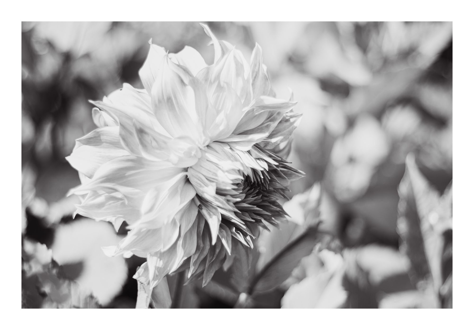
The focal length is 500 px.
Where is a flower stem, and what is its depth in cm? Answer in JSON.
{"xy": [178, 290], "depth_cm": 33.7}
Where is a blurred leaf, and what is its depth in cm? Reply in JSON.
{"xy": [423, 230], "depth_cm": 35.0}
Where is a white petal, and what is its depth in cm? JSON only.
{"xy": [130, 174], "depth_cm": 27.7}
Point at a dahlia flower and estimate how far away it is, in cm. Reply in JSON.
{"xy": [188, 160], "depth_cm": 28.0}
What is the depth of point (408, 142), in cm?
34.5
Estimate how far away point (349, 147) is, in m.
0.343
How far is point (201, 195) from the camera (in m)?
0.284
